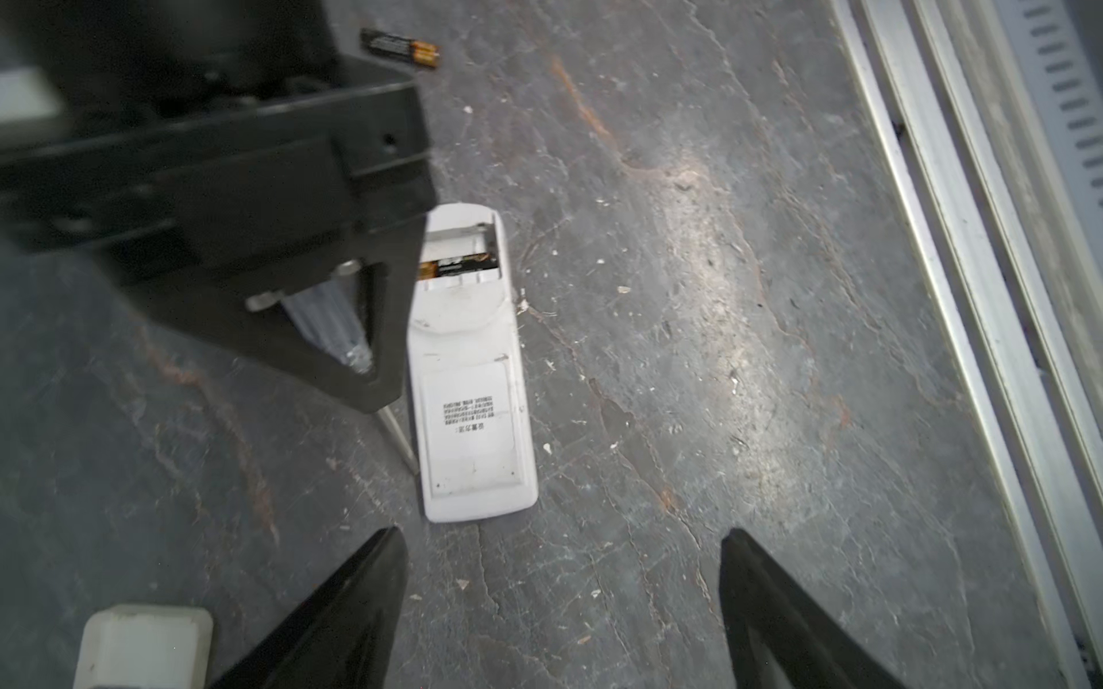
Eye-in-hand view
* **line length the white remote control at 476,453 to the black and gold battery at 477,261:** 89 mm
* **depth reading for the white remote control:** 187 mm
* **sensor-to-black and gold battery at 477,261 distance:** 198 mm
